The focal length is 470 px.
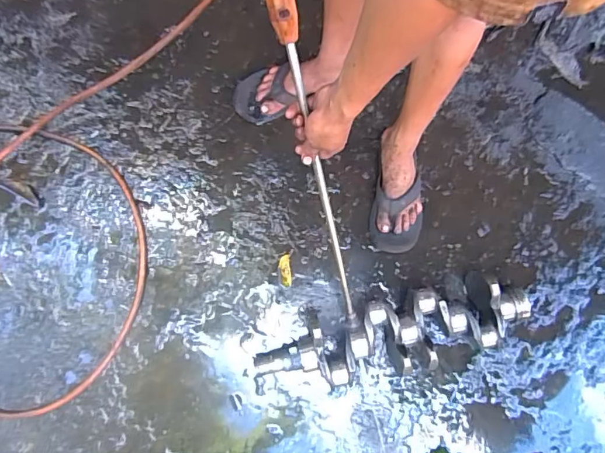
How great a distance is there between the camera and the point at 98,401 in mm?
979

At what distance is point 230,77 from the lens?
1.106 meters

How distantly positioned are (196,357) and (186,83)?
0.636m

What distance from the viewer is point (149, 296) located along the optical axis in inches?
40.09

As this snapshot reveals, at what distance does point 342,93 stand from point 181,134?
2.154 ft

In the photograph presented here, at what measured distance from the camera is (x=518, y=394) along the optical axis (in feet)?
3.276

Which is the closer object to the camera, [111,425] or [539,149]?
[111,425]

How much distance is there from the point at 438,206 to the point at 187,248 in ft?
1.904

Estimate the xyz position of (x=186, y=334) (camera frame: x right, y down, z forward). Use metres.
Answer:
(-0.252, 0.235, 1.011)

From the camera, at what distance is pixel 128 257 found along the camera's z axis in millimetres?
1029

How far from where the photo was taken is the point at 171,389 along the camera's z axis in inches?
39.39

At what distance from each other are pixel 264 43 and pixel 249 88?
0.373 ft

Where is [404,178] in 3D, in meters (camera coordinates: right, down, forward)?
(0.219, -0.102, 1.001)

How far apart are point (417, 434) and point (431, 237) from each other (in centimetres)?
42.6

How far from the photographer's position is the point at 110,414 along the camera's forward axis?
3.219ft

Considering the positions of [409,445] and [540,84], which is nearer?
[409,445]

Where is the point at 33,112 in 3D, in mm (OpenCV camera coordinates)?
(-623, -264, 1076)

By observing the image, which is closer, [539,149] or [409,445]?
[409,445]

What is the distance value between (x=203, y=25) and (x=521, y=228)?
35.25 inches

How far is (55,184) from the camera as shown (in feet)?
3.469

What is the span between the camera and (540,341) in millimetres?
1030
